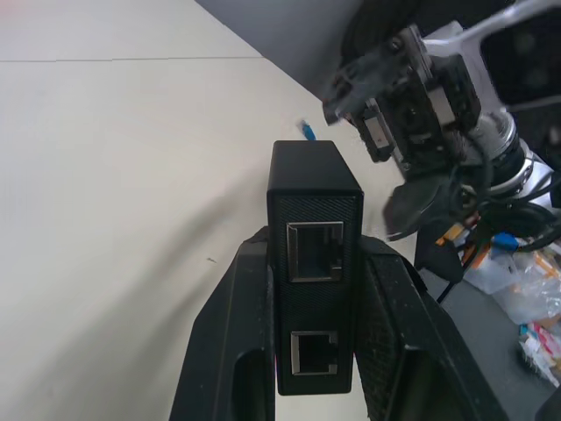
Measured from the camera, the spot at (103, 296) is 19.9 centimeters away.
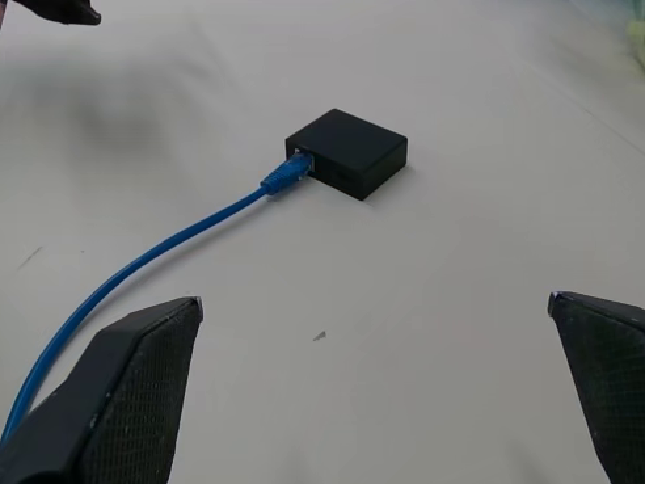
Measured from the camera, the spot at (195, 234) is 26.0 centimeters away.
